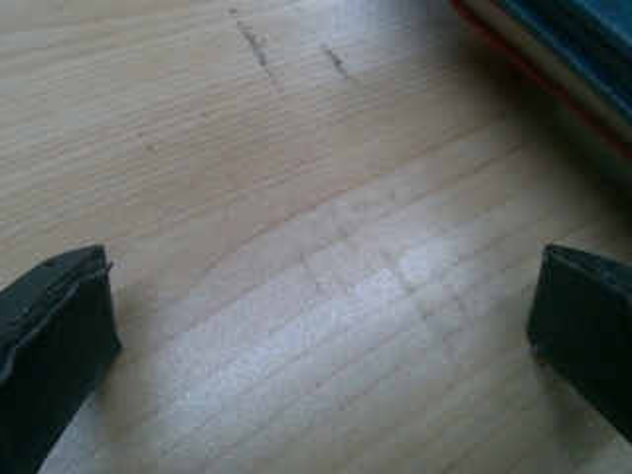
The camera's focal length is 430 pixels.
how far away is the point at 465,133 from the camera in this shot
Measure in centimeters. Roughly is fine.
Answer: 13 cm.
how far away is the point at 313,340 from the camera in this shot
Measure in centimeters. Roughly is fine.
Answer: 10 cm.
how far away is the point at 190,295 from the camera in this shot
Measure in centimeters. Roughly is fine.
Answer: 10 cm.
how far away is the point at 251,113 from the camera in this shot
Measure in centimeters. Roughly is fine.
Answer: 12 cm.
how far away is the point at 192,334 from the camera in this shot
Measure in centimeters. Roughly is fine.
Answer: 10 cm.
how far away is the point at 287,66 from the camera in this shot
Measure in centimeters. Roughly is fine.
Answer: 13 cm.
